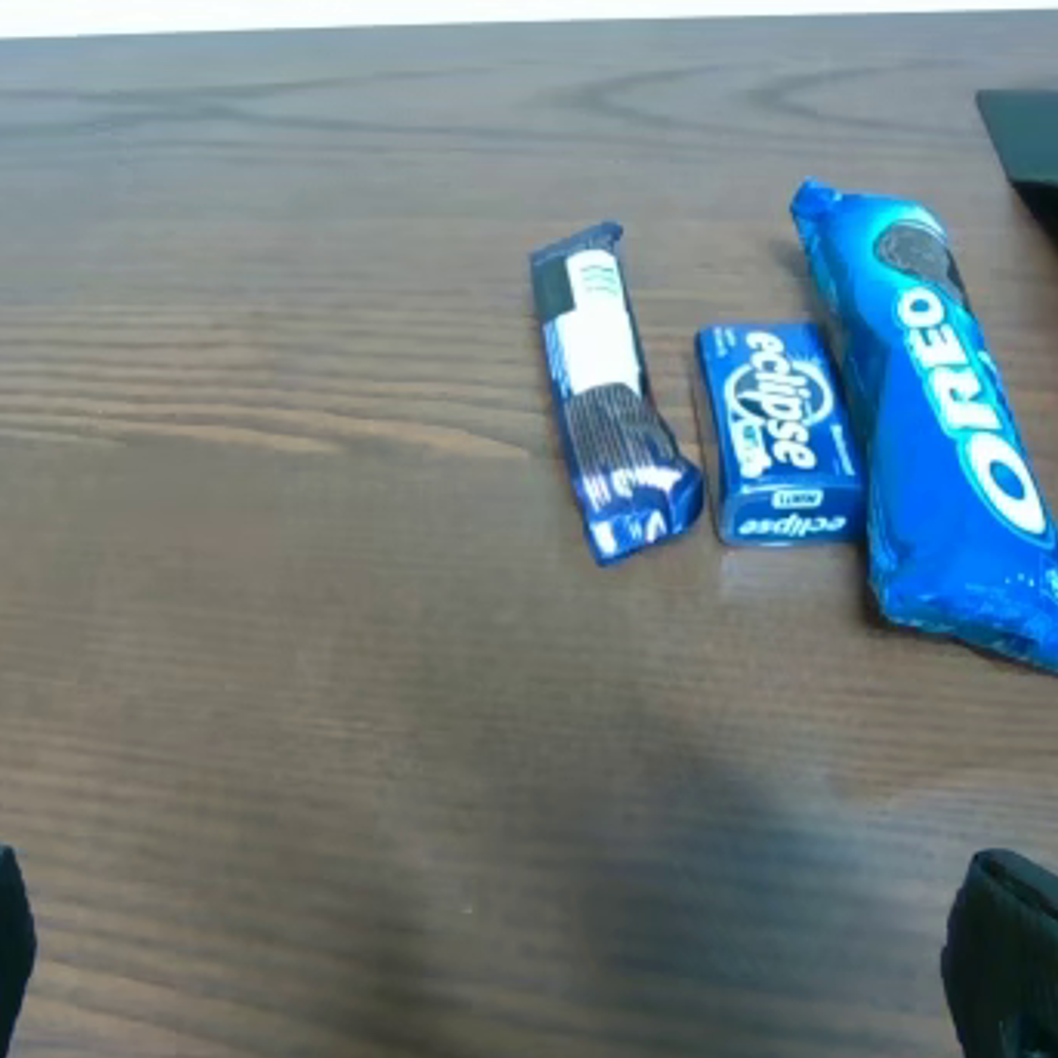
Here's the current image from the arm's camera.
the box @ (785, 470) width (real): 4.0 centimetres
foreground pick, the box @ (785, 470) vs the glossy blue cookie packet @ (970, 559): the glossy blue cookie packet
